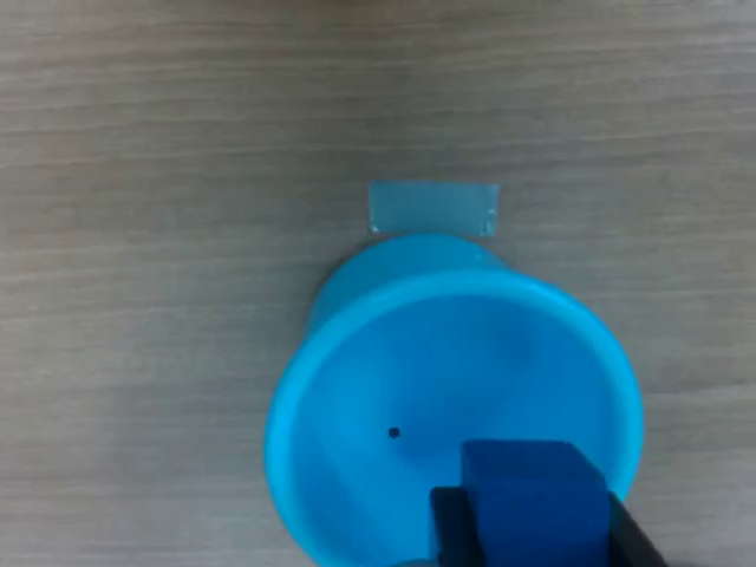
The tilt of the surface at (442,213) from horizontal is 1 deg.
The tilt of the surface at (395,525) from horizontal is 81 deg.
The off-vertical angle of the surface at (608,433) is 9 deg.
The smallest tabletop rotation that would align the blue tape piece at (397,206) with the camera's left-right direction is 3 deg.
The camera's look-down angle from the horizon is 71 deg.
